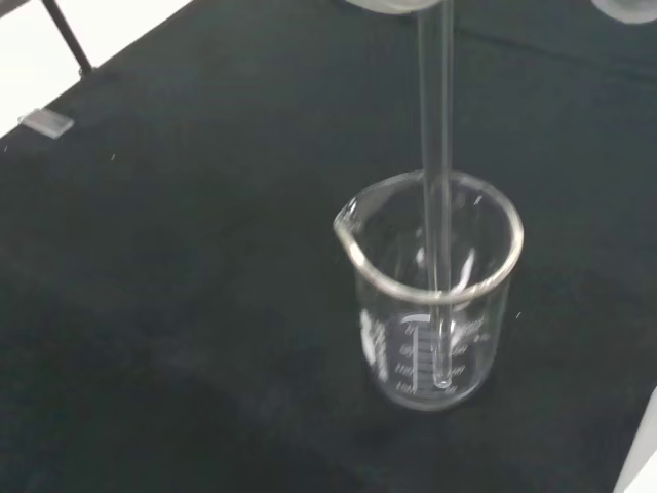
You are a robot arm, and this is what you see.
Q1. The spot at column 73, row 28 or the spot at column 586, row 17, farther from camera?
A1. spot at column 73, row 28

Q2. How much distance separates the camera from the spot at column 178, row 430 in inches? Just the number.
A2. 11.9

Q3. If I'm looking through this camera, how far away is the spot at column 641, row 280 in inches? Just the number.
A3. 13.2

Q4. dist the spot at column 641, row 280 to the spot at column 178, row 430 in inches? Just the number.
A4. 9.8

